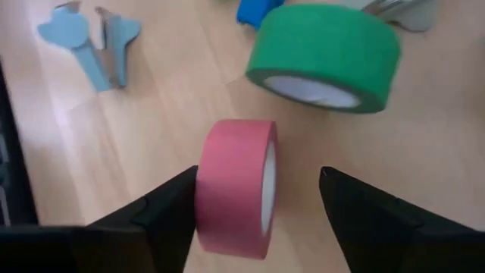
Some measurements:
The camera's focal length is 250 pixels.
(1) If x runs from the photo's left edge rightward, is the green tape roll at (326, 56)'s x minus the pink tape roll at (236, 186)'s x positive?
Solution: yes
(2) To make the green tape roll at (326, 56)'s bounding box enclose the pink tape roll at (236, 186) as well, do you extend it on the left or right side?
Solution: left
